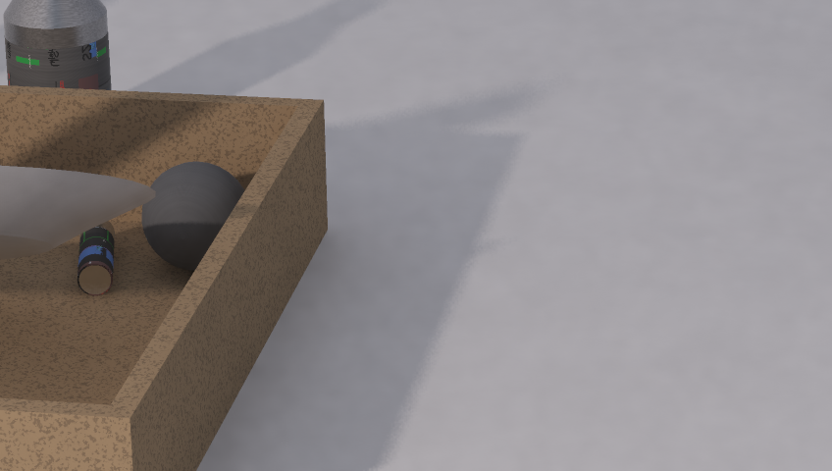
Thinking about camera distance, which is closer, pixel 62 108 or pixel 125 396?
pixel 125 396

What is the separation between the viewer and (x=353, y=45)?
200.8 centimetres

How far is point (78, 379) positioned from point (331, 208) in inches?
10.08

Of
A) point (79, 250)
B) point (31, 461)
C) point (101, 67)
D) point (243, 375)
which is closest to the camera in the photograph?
point (31, 461)

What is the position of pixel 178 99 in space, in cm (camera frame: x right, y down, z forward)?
(-12.8, -7.3, 169.6)

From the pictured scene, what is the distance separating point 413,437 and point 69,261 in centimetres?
28.2

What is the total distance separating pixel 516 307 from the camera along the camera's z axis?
5.304ft

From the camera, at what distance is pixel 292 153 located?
1.621 m

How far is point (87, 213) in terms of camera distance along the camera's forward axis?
1.485 metres

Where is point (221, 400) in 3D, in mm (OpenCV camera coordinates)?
(-92, 78, 1491)

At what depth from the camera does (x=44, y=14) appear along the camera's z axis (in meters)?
1.781

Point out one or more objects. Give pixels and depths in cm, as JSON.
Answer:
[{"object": "ball", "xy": [188, 211], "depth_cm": 162.8}]

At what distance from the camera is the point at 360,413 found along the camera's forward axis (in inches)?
59.16

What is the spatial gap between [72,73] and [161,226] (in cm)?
19.2

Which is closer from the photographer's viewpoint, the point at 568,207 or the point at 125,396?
the point at 125,396

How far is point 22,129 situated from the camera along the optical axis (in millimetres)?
1717

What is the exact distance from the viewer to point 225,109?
169.1 cm

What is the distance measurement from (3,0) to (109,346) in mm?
589
